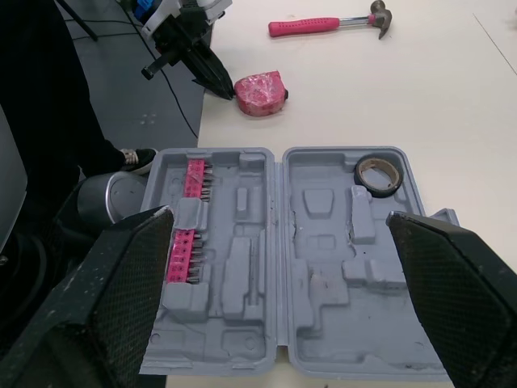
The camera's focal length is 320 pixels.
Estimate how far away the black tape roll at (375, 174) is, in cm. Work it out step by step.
True size ≈ 4.3 cm
Edge pixels: (358, 163), (397, 189)
Size in the image = √((397 - 358)² + (189 - 163)²) = 47 px
Distance from the camera = focal length × true size / size in the image = 320 × 4.3 / 47 = 29.3 cm
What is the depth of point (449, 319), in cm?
7.1
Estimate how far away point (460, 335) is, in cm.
6.7
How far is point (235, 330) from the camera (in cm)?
23.8
